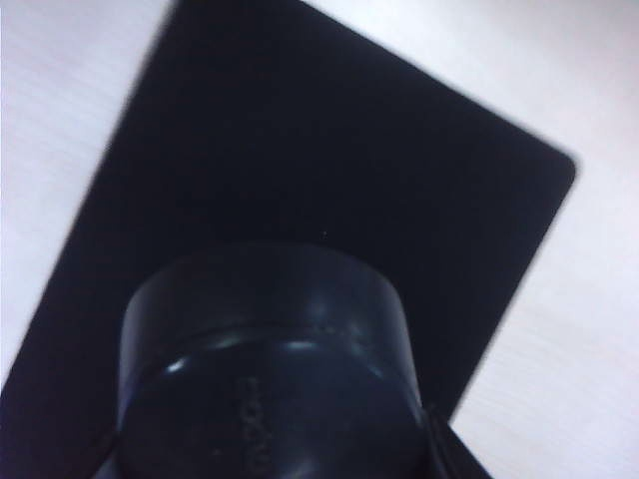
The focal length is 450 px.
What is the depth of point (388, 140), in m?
0.18
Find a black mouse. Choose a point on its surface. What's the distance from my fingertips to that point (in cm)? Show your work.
Where the fingertips would meet: at (282, 414), depth ≈ 9.6 cm
Black mouse: at (265, 369), depth ≈ 7.7 cm
Forward = object depth − fingertip depth = 7.7 − 9.6 = -1.9 cm
Right of the fingertips ≈ -0.1 cm
Down from the fingertips ≈ -1.5 cm
Straight-line distance = √(forward² + right² + down²) = √((-1.9)² + (-0.1)² + (-1.5)²) = 2.4 cm
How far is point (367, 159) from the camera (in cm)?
18.5
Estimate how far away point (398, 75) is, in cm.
18.2
